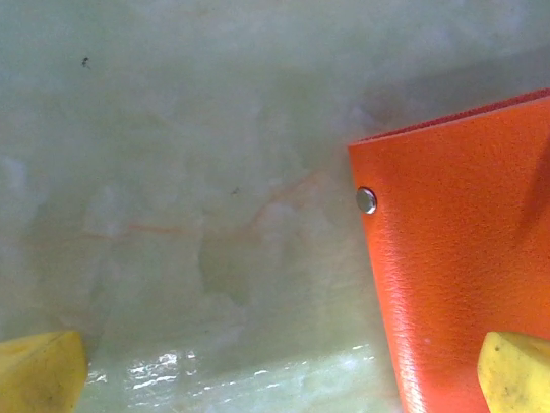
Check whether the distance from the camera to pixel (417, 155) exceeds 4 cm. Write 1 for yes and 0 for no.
1
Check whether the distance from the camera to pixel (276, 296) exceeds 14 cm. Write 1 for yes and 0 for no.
0
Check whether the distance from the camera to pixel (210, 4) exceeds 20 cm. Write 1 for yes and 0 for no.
0
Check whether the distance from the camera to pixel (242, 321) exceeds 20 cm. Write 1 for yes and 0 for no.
0
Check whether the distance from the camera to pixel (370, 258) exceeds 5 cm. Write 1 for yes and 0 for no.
1
